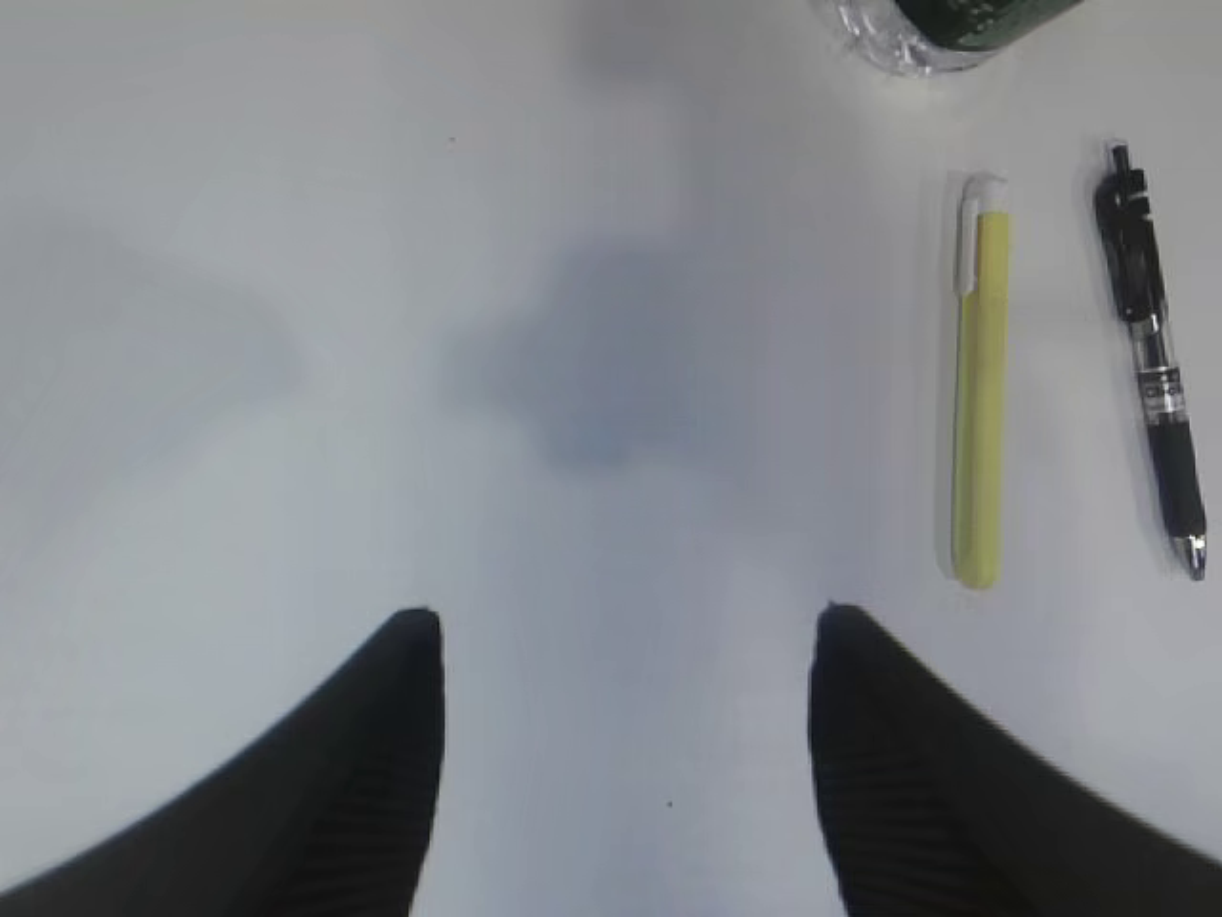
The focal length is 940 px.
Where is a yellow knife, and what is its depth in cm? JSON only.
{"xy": [978, 383], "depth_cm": 29.6}
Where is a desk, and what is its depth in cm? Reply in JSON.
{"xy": [289, 287], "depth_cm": 25.0}
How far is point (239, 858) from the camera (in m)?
0.068
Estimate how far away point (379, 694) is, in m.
0.094
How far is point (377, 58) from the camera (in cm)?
25.8
